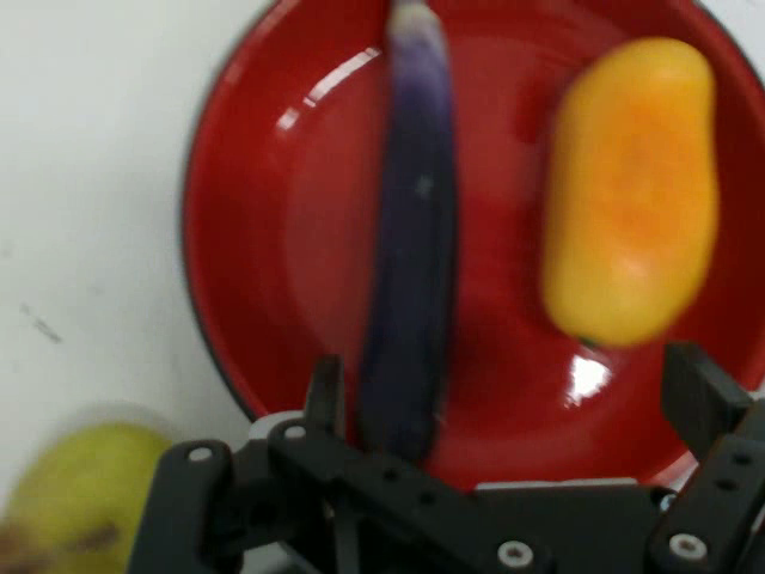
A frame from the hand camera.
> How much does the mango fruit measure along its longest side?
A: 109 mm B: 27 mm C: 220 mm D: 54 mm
A
